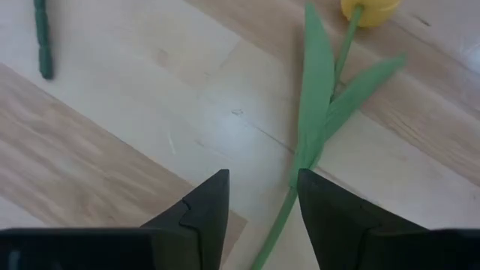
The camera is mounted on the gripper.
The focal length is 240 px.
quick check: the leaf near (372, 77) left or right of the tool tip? Easy: right.
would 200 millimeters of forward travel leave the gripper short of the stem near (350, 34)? no
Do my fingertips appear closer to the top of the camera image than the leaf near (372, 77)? No.
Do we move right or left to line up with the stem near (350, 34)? From what I can see, right.
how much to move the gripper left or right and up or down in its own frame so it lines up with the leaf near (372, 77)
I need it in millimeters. Shift 71 millimeters to the right and 37 millimeters up.
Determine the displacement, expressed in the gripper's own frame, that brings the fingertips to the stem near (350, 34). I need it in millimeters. The TCP reaches the stem near (350, 34) after a tool-frame translation of 60 millimeters to the right, 62 millimeters up and 73 millimeters forward.
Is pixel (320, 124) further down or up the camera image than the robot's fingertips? Pixel (320, 124) is further up in the camera image.
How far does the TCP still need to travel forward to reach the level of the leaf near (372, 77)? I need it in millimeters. 58 millimeters ahead.
